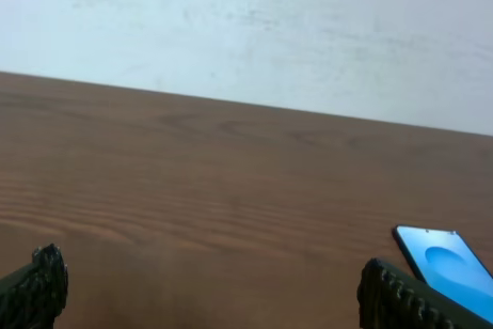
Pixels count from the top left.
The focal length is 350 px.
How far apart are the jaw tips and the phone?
~13.2 in
